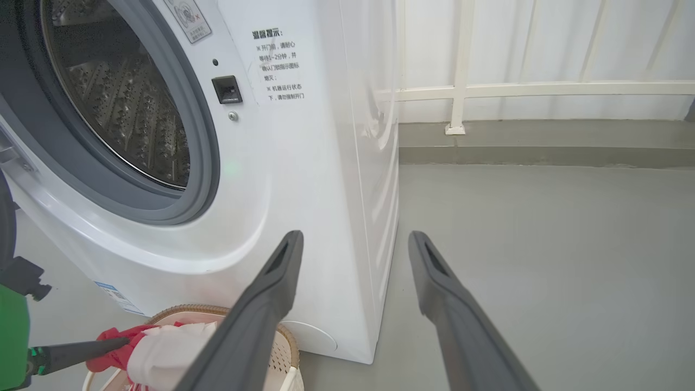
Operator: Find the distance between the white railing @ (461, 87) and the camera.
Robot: 86.2 cm
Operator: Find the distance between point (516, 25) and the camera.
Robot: 79.8 cm
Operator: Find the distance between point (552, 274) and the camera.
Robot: 53.1 cm
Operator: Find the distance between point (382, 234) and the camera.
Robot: 43.1 cm
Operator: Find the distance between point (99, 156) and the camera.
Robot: 39.5 cm
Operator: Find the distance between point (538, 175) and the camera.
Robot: 81.5 cm
